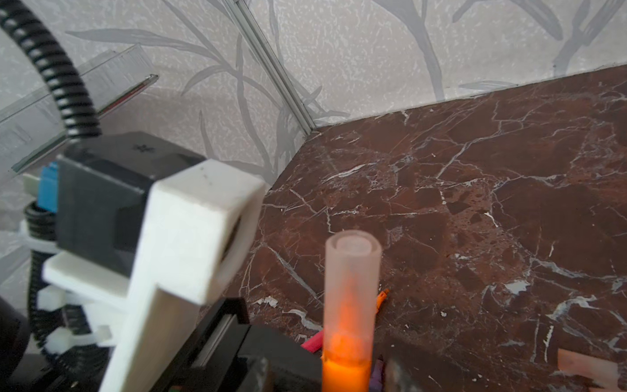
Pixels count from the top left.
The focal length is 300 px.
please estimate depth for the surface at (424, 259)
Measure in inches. 14.9 inches from the camera.
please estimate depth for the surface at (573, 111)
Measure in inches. 16.2 inches from the camera.
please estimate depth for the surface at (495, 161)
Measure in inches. 16.7 inches from the camera.
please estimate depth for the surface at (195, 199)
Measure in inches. 2.8 inches from the camera.
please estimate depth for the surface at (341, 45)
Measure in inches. 26.9 inches from the camera.
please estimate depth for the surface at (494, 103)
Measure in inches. 20.3 inches from the camera.
